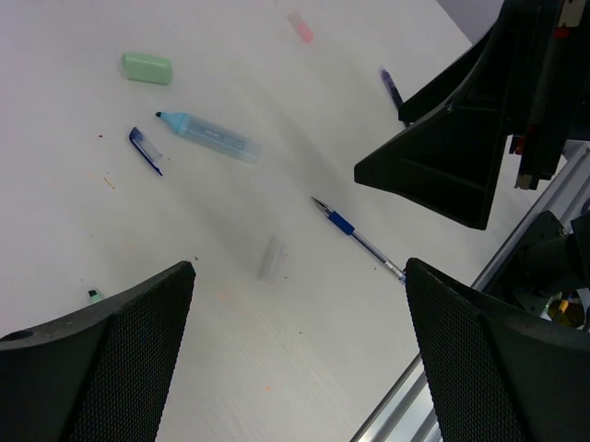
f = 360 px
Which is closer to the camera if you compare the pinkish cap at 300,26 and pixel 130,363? pixel 130,363
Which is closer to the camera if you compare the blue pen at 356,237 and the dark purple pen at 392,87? the blue pen
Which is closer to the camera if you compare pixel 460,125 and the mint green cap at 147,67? pixel 460,125
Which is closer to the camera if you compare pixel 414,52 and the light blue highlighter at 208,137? the light blue highlighter at 208,137
